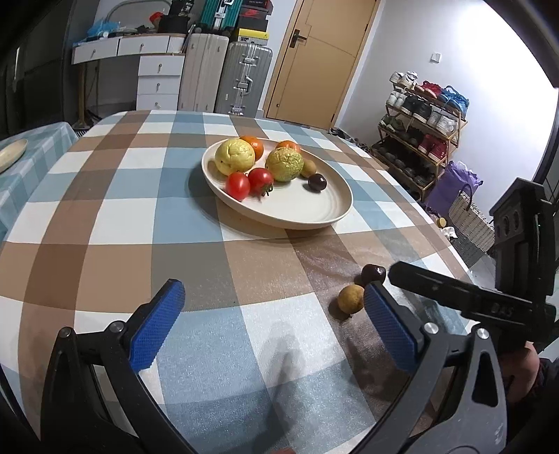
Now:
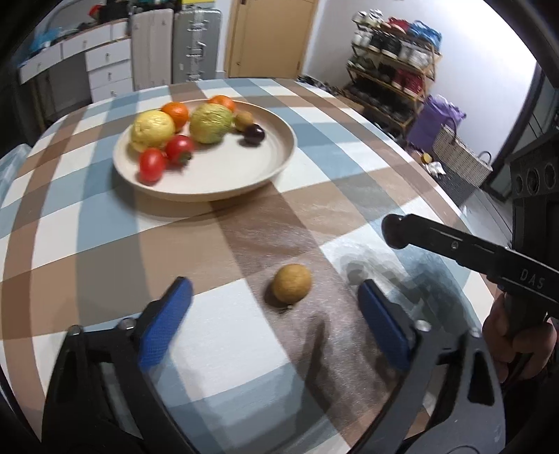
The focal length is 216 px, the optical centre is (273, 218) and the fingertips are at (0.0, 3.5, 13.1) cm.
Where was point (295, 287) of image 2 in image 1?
[357, 301]
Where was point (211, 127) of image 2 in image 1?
[289, 169]
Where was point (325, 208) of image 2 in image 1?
[369, 251]
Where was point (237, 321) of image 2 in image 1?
[310, 324]
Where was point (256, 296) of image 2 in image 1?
[323, 307]
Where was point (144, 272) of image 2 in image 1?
[229, 274]
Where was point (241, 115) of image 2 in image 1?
[308, 164]
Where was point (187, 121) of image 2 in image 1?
[262, 156]
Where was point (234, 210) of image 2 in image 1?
[305, 240]
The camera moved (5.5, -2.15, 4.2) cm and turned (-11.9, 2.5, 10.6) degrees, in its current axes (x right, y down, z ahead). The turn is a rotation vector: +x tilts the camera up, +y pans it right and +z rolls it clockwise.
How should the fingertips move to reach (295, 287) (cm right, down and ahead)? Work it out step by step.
Same point in image 1: (357, 301)
Lens distortion: too large to triangulate
Depth by eye ≈ 12.3 cm
Right of the camera ≈ 1.3 cm
Down from the camera ≈ 4.1 cm
Offset = (right, down, depth) - fingertips = (1.3, 4.1, 12.3) - (0.0, 3.5, 13.1) = (1.3, 0.6, -0.8) cm
Between the fingers? yes
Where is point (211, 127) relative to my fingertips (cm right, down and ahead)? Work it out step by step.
Same point in image 1: (289, 169)
Lens distortion: too large to triangulate
Depth by eye ≈ 20.1 cm
Right of the camera ≈ -6.4 cm
Down from the camera ≈ -9.3 cm
Offset = (right, down, depth) - fingertips = (-6.4, -9.3, 20.1) - (0.0, 3.5, 13.1) = (-6.4, -12.8, 7.0) cm
Between the fingers? no
